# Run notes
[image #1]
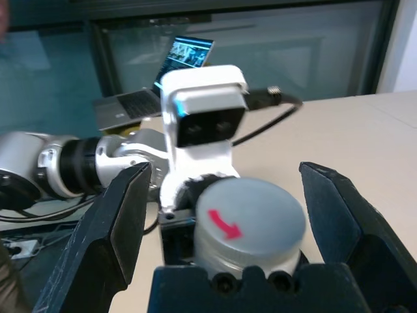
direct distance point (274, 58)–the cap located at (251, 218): 119 centimeters
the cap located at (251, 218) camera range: 12 centimeters
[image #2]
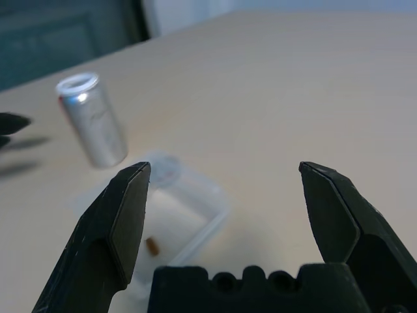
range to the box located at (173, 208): 27 centimeters
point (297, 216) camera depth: 24 centimeters
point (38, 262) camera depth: 24 centimeters
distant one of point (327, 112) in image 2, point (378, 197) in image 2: point (327, 112) in image 2
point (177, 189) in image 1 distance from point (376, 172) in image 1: 38 centimeters
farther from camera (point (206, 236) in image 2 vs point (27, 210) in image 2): point (27, 210) in image 2
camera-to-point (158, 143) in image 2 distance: 38 centimeters
